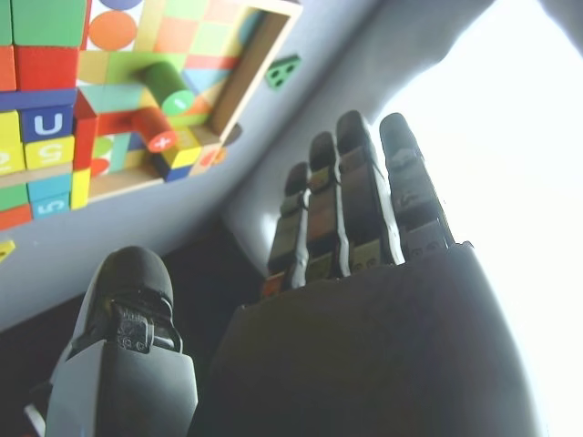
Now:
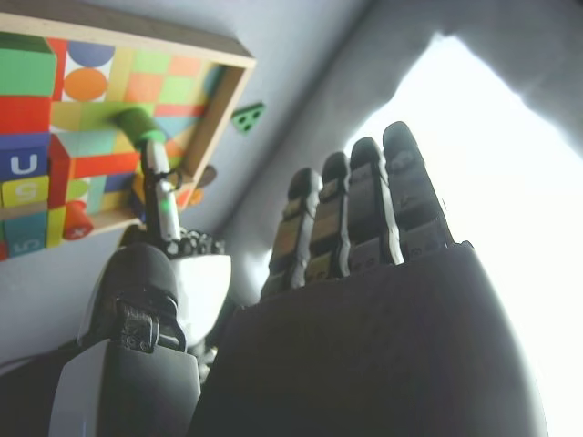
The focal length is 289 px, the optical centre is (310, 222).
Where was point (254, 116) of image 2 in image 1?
[287, 71]
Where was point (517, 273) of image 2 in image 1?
[546, 262]
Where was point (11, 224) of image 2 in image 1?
[36, 187]
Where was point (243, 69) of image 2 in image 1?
[287, 17]
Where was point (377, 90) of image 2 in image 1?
[426, 49]
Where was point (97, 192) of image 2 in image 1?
[120, 150]
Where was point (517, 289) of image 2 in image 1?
[543, 277]
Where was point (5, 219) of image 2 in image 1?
[29, 181]
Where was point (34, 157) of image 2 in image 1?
[59, 116]
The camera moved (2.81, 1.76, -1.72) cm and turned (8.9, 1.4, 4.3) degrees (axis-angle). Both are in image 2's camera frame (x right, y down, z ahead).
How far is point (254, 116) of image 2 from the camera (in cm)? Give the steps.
In image 1: (287, 71)
Lens distortion: small
Corrected for the turn = (287, 71) rotated by (-8.9, -1.4, -4.3) degrees = (273, 126)
Shift in x = 273 - 254 = 19 px
Pixels from centre = 273 - 310 = -37 px
Depth = (focal length * move right - pixels from centre * move ahead) / shift = (289 * 2.81 - (-37) * (-1.72)) / 19 = (812.09 - 63.64) / 19 = 748.45 / 19 = 39.4 cm
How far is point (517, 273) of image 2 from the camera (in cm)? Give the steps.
In image 1: (546, 262)
Lens distortion: too large to triangulate
Depth ≈ 40.1 cm
